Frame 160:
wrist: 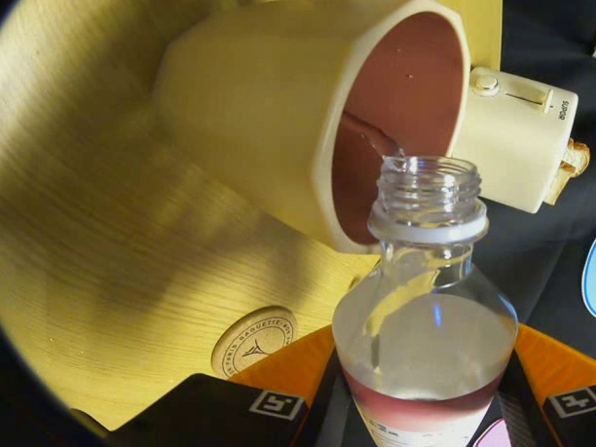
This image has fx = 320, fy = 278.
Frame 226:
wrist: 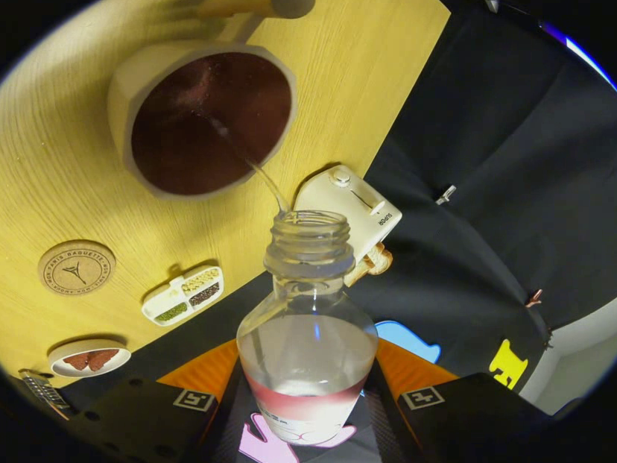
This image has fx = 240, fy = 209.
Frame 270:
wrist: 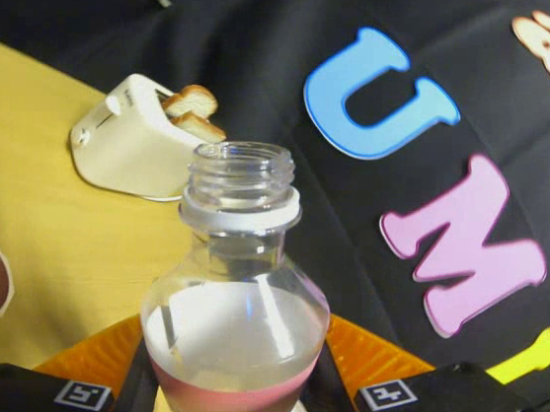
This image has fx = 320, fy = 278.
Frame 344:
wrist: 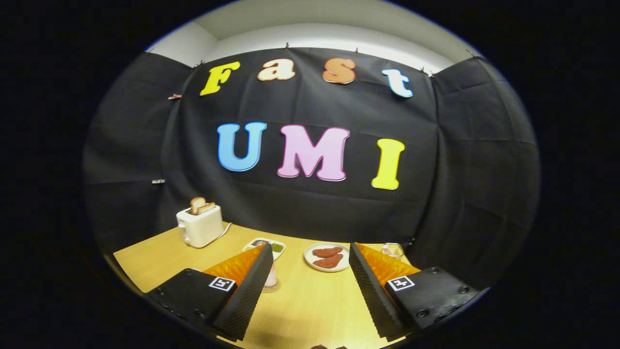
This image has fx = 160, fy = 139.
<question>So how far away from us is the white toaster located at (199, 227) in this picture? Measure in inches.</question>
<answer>about 19.6 in</answer>
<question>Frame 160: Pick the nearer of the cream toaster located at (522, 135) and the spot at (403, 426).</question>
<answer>the spot at (403, 426)</answer>
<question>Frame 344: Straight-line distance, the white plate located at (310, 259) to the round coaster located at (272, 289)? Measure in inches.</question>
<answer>about 8.6 in</answer>
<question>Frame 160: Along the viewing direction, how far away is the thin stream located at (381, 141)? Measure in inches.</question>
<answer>about 4.7 in</answer>
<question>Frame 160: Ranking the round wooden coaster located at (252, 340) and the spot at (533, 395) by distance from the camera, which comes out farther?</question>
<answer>the round wooden coaster located at (252, 340)</answer>
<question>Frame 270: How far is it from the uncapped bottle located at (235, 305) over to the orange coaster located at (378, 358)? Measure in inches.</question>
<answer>about 2.3 in</answer>
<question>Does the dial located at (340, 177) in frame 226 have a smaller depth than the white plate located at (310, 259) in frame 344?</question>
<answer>yes</answer>
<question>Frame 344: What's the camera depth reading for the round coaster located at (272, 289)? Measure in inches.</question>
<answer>about 14.2 in</answer>
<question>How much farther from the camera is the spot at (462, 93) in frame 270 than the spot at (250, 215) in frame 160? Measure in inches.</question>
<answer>15.9 in</answer>
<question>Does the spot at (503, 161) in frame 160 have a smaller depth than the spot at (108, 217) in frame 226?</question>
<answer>no</answer>
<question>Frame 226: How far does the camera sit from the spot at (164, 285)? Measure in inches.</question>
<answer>about 12.4 in</answer>
